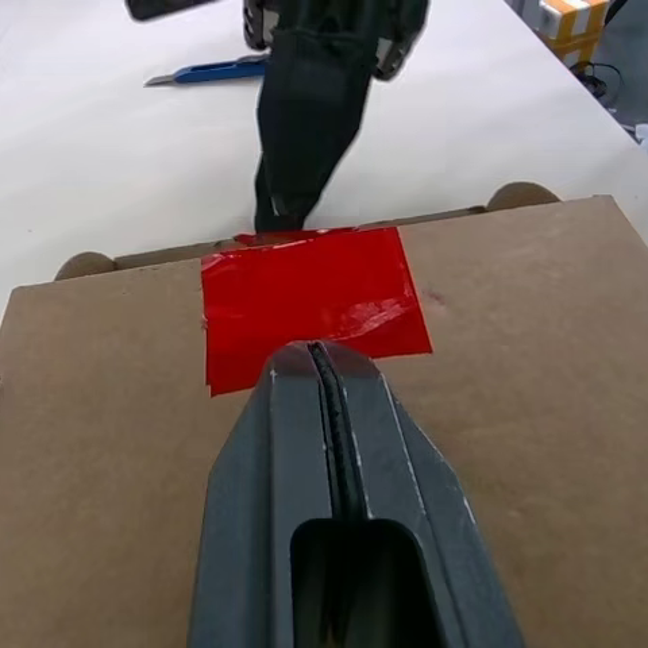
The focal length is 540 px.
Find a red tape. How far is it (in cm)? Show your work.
Position in the image: (340, 286)
Endpoints: (206, 326), (412, 285)
Apparent span = sqrt((412 - 206)**2 + (326 - 285)**2) = 210 px
Real span ~ 4.7 cm
Distance from the camera = focal length * real span / apparent span = 540 * 4.7 / 210 = 12.1 cm
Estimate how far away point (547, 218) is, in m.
0.13
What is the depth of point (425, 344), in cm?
11.2
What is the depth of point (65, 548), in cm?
9.7
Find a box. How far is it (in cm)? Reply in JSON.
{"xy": [559, 390], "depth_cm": 10.3}
